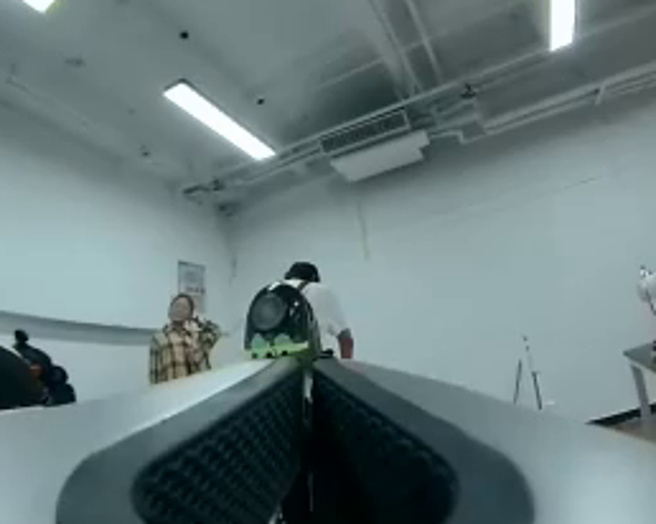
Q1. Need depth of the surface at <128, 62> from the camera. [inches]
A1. 98.1 in

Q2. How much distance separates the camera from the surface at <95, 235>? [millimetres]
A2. 3035 mm

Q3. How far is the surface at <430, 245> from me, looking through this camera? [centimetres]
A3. 382.2 cm

